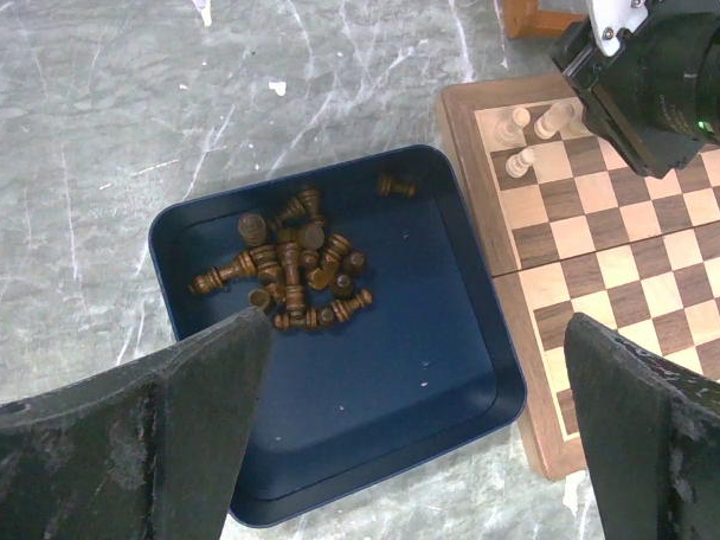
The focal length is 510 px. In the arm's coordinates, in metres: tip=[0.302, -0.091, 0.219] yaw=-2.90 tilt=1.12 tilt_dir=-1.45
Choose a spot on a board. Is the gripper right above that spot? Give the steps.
Board: pixel (673, 255)
Where the gripper would land: (350, 346)
Gap right in the picture ≈ 0.243 m
Gap up in the picture ≈ 0.075 m
Picture right, in the arm's axes = (cos(yaw), sin(yaw)) = (cos(-2.90), sin(-2.90)) = (-0.971, -0.239)
Picture up, in the arm's axes = (-sin(yaw), cos(yaw)) = (0.239, -0.971)
Move = gap right · picture right + gap up · picture up = 0.243 · (-0.971, -0.239) + 0.075 · (0.239, -0.971) = (-0.218, -0.131) m
New position = tip + move = (0.302, -0.091) + (-0.218, -0.131) = (0.084, -0.222) m
Distance to move = √((-0.218)² + (-0.131)²) = 0.254 m
Lined up (within 0.02 m)? 0.254 ≥ 0.02, so no
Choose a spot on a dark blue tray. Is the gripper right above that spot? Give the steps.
Dark blue tray: pixel (391, 386)
Where the gripper would land: (350, 346)
Gap right in the picture ≈ 0.028 m
Gap up in the picture ≈ -0.027 m
Picture right, in the arm's axes = (cos(yaw), sin(yaw)) = (cos(-2.90), sin(-2.90)) = (-0.971, -0.239)
Picture up, in the arm's axes = (-sin(yaw), cos(yaw)) = (0.239, -0.971)
Move = gap right · picture right + gap up · picture up = 0.028 · (-0.971, -0.239) + (-0.027) · (0.239, -0.971) = (-0.034, 0.020) m
New position = tip + move = (0.302, -0.091) + (-0.034, 0.020) = (0.268, -0.071) m
Distance to move = √((-0.034)² + 0.020²) = 0.039 m
Lined up (within 0.02 m)? 0.039 ≥ 0.02, so no
